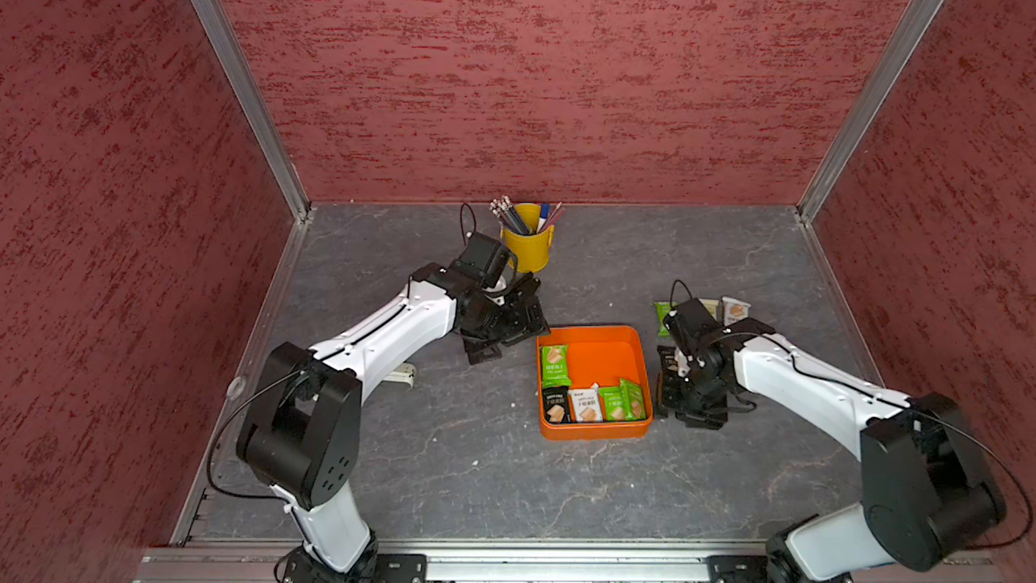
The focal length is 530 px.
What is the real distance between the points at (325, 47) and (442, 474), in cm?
77.5
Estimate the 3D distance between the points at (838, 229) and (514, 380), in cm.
78.3
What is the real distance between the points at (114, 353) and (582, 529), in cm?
70.6
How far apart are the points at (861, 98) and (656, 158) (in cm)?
40.1
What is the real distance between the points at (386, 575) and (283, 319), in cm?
52.5
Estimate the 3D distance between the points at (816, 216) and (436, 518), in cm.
105.3
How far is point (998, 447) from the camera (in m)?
0.767
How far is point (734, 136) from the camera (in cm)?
112.5
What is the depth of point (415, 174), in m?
1.204
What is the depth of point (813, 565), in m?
0.622
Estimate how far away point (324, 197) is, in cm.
126.1
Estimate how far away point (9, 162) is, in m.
0.568
